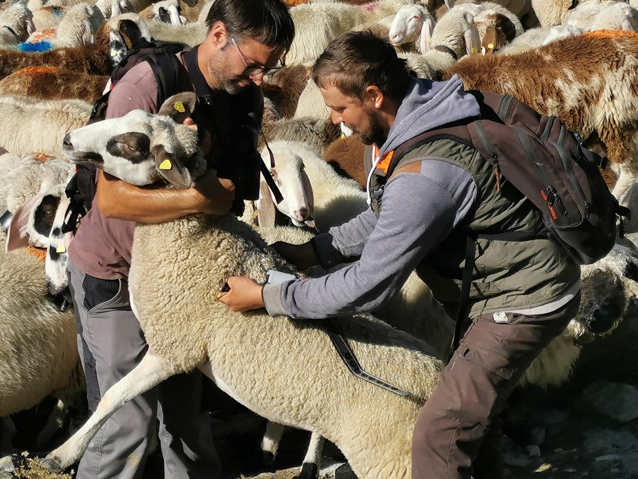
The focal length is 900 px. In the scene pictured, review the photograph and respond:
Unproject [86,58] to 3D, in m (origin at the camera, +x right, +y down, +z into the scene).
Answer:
(-2.45, -1.91, 9.42)

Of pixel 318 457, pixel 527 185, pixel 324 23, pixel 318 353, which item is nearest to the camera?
pixel 527 185

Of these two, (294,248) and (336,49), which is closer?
(336,49)

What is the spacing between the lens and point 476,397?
8.92 ft

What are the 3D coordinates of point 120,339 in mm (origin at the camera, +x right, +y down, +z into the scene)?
(-704, 355, 3161)

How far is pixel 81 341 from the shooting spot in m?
3.41

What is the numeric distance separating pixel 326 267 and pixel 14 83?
604cm

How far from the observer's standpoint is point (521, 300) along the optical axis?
8.89 feet

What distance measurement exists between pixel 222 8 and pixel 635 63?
4131 millimetres

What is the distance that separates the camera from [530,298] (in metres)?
2.70

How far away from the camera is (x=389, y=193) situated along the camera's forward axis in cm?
253

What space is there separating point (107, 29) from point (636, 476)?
7.60 metres

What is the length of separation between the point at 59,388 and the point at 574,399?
276 cm

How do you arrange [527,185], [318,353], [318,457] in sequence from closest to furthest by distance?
[527,185], [318,353], [318,457]

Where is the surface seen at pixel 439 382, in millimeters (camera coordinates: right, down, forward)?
(380, 452, 2842)

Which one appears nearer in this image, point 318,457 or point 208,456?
point 208,456

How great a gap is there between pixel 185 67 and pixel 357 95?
68 cm

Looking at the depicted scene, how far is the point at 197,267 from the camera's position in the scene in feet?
9.84

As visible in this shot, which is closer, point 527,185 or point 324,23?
point 527,185

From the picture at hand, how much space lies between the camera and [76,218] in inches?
132

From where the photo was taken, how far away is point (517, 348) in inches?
108

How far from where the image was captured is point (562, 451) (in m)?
4.47

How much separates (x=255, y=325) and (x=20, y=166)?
319cm
